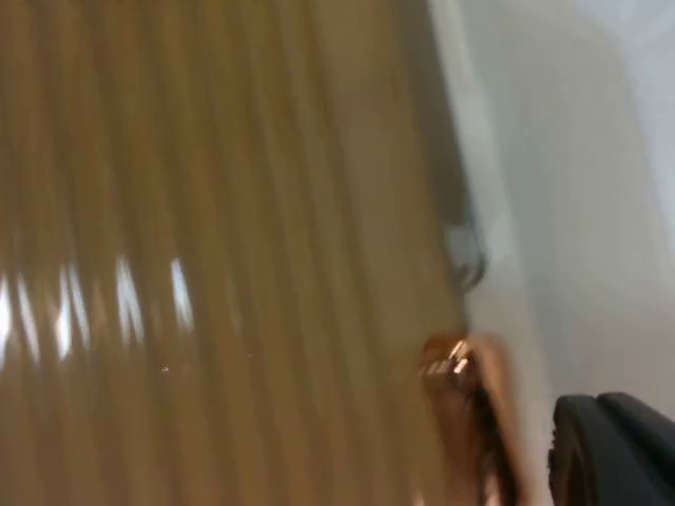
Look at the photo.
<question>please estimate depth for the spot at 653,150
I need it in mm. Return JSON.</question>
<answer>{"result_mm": 226}</answer>
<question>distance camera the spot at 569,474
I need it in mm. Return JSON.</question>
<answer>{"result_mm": 118}</answer>
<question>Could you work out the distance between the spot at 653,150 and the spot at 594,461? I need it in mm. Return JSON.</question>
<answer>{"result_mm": 146}</answer>
